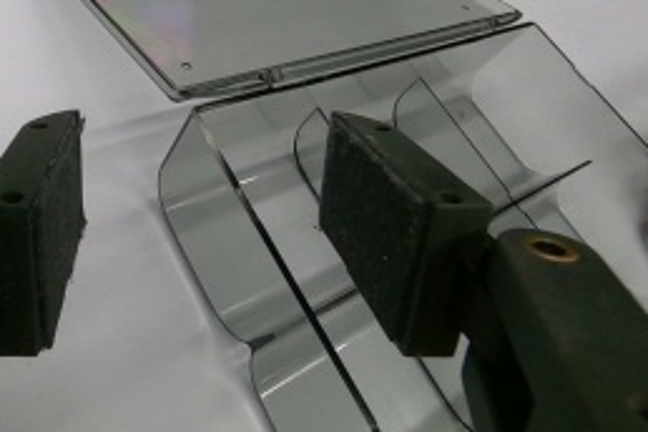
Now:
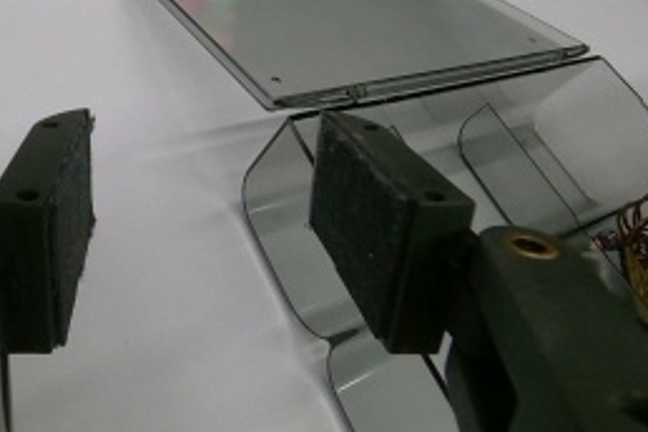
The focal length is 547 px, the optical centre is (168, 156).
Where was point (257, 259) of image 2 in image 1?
[176, 260]
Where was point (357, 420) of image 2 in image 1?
[284, 425]
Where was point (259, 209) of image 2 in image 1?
[176, 206]
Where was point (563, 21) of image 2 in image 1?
out of view
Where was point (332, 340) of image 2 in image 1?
[252, 344]
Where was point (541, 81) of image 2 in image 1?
[474, 51]
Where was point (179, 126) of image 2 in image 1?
[91, 120]
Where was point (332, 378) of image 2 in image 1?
[256, 383]
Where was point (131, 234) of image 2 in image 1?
hidden
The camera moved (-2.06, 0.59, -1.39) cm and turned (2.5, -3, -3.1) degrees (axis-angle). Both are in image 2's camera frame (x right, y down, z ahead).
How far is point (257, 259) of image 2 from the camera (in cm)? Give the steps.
Same point in image 1: (176, 260)
Lens distortion: small
Corrected for the turn = (176, 260) rotated by (-2.5, 3, 3.1) degrees = (199, 286)
Disparity in x = 199 − 257 = -58 px
Pixels from centre = 199 − 168 = 31 px
Depth = (focal length × move right − pixels from centre × move ahead) ÷ disparity = (547 × (-2.06) − 31 × (-1.39)) ÷ (-58) = (-1126.82 − (-43.09)) ÷ (-58) = -1083.73 ÷ (-58) = 18.7 cm
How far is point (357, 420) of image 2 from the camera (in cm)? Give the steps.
Same point in image 1: (284, 425)
Lens distortion: small
Corrected for the turn = (284, 425) rotated by (-2.5, 3, 3.1) degrees = (301, 466)
Disparity in x = 301 − 357 = -56 px
Pixels from centre = 301 − 168 = 133 px
Depth = (focal length × move right − pixels from centre × move ahead) ÷ disparity = (547 × (-2.06) − 133 × (-1.39)) ÷ (-56) = (-1126.82 − (-184.87)) ÷ (-56) = -941.95 ÷ (-56) = 16.8 cm
